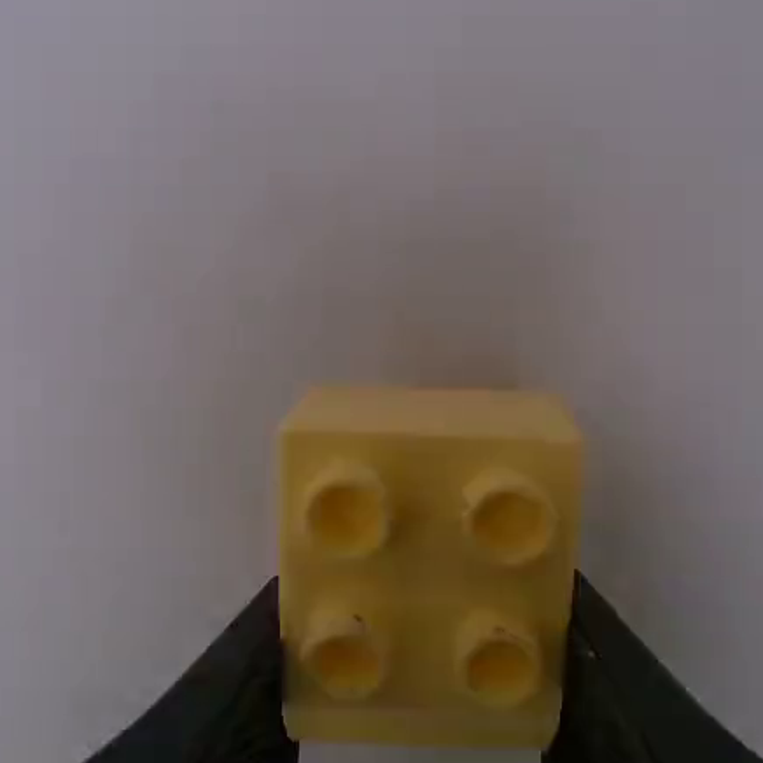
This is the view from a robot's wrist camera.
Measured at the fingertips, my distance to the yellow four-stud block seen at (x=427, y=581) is 2.5 centimetres.
